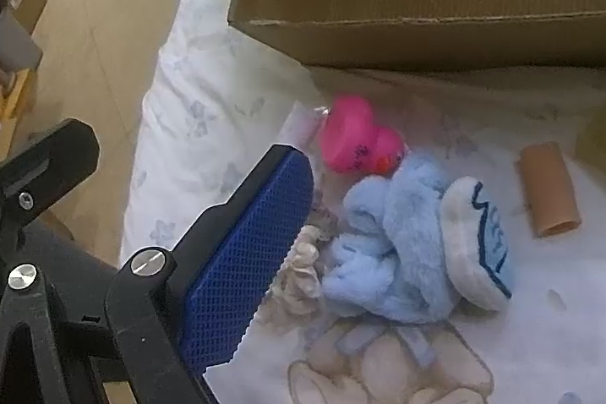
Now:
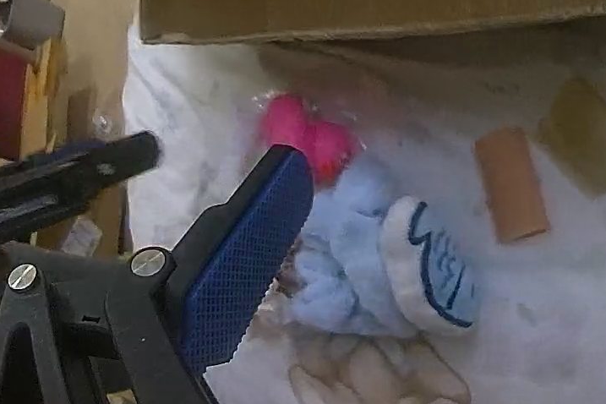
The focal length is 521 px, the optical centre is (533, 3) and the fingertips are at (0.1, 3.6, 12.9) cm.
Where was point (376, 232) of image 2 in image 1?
[436, 201]
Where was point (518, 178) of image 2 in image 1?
[553, 182]
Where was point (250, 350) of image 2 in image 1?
[248, 346]
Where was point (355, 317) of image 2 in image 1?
[389, 296]
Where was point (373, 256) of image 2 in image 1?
[431, 222]
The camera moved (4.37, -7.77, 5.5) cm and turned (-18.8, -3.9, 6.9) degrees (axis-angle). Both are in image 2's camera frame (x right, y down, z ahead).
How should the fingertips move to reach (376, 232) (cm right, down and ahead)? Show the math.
Match in image 1: (436, 201)
Lens distortion: noticeable, but triangulation still works here
With the camera's turn undone = (436, 201) rotated by (18.8, 3.9, -6.9) degrees = (490, 28)
Shift in y = 28 - 232 = -204 px
Pixels from centre = 28 - 3 = 25 px
Depth = (focal length * move down - pixels from centre * move ahead) / shift = (521 * (-7.77) - 25 * 5.5) / (-204) = (-4048.17 - 137.5) / (-204) = -4185.67 / (-204) = 20.5 cm
Right of the camera ≈ -6.9 cm
Down from the camera ≈ 10.0 cm
From the fingertips = (right, down, depth) - fingertips = (-6.9, 10.0, 20.5) - (0.1, 3.6, 12.9) = (-7.0, 6.4, 7.6) cm
Between the fingers? no
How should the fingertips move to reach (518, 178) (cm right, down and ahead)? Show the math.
Match in image 1: (553, 182)
Lens distortion: small
With the camera's turn undone = (553, 182) rotated by (18.8, 3.9, -6.9) degrees = (597, 0)
Shift in y = 0 - 178 = -178 px
Pixels from centre = 0 - 3 = -3 px
Depth = (focal length * move down - pixels from centre * move ahead) / shift = (521 * (-7.77) - (-3) * 5.5) / (-178) = (-4048.17 - (-16.5)) / (-178) = -4031.67 / (-178) = 22.6 cm
Right of the camera ≈ -0.7 cm
Down from the camera ≈ 7.9 cm
From the fingertips = (right, down, depth) - fingertips = (-0.7, 7.9, 22.6) - (0.1, 3.6, 12.9) = (-0.8, 4.3, 9.7) cm
Between the fingers? no
